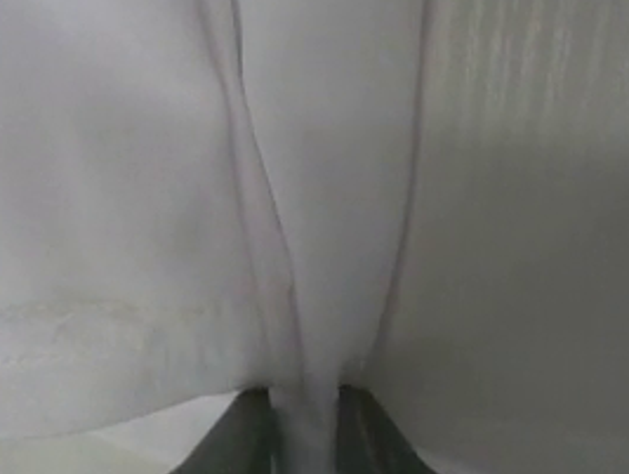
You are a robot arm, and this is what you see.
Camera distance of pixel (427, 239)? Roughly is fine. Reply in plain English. About 137 mm.
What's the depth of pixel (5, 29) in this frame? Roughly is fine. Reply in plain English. About 147 mm.
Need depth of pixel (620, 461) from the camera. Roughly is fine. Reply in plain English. Looks like 127 mm.
